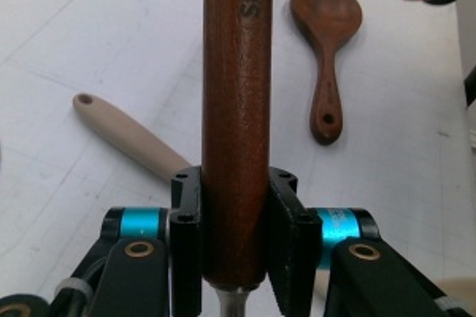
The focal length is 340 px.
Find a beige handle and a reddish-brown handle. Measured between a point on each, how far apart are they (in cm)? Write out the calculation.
Beige handle: at (108, 121), depth ≈ 22.9 cm
Reddish-brown handle: at (326, 122), depth ≈ 26.5 cm
Difference across the image ≈ 15.9 cm
Depth difference = 26.5 - 22.9 = 3.6 cm
Distance = √(difference across the image² + depth difference²) = √(15.9² + 3.6²) = 16.3 cm
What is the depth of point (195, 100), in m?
0.27
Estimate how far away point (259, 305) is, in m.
0.19
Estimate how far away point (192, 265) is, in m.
0.07
